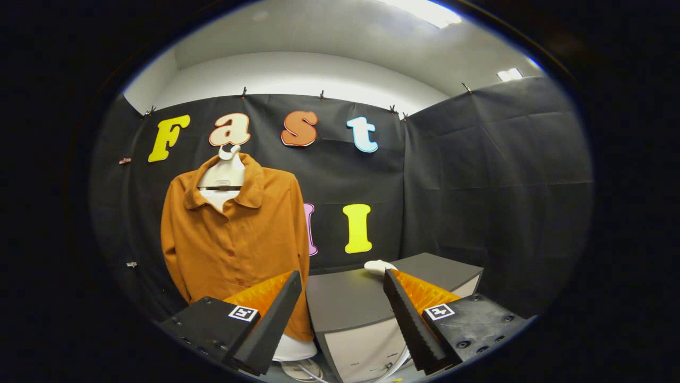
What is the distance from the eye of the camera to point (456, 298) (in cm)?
7.6

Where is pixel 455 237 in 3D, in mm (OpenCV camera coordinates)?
(643, 254, 831)

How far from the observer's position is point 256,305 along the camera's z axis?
3.12 inches

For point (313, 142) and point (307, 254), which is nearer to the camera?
point (307, 254)

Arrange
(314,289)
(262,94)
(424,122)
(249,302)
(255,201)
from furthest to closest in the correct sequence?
(424,122)
(262,94)
(314,289)
(255,201)
(249,302)

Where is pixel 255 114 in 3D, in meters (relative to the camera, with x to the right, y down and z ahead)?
(-0.486, -0.533, 0.765)

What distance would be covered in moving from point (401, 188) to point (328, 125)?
0.653m

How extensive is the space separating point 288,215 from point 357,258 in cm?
68.9

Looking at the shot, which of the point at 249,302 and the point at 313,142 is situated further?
the point at 313,142

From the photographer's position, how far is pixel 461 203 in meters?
0.808

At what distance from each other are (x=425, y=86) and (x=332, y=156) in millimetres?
2056

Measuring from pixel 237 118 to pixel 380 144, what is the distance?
0.896 m

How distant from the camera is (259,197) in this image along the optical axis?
15.34 inches

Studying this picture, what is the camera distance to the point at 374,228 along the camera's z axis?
1.017 metres

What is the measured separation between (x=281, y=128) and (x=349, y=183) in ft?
1.705

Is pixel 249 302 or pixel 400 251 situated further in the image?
pixel 400 251

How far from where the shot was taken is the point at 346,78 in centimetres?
113.1

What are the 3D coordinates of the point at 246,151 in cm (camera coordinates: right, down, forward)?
(-48.4, -26.9, 74.4)

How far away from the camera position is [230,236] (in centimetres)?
35.1

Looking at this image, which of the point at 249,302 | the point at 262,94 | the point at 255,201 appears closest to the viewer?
the point at 249,302

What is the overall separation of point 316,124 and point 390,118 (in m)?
0.596

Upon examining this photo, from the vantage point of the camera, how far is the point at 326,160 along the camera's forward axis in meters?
0.933

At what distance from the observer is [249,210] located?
38.1cm
